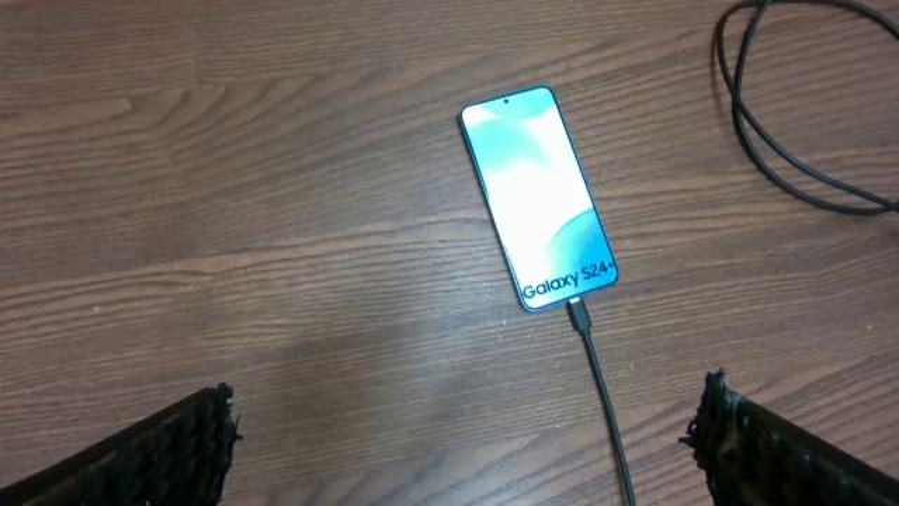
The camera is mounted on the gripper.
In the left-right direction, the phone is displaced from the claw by 68 millimetres right.
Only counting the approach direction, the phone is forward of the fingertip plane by 239 millimetres.
